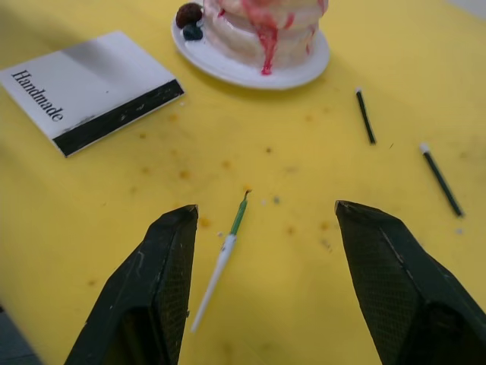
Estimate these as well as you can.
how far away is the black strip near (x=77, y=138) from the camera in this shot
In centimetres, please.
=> 16.3
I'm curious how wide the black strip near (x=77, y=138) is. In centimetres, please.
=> 1.1
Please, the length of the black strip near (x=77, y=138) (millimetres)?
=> 81
